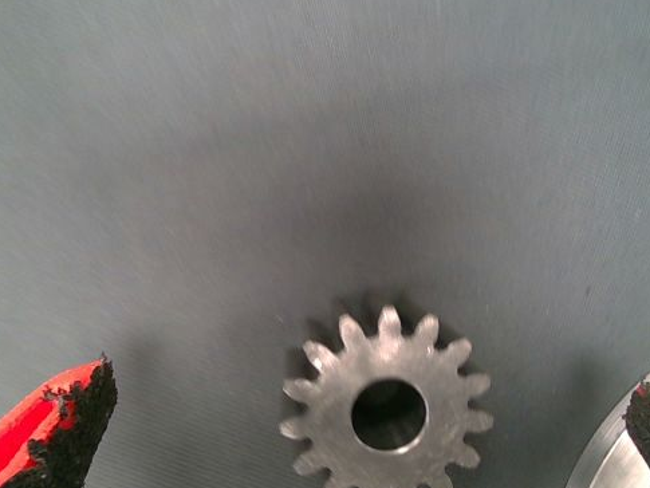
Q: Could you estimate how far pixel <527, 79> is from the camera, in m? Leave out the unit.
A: 0.127
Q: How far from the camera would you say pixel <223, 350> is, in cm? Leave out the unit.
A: 12.4
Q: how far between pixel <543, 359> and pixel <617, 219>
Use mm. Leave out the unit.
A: 40
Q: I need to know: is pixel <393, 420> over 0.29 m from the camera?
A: no
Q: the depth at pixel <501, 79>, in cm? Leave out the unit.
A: 12.6
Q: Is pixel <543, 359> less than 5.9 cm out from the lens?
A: no
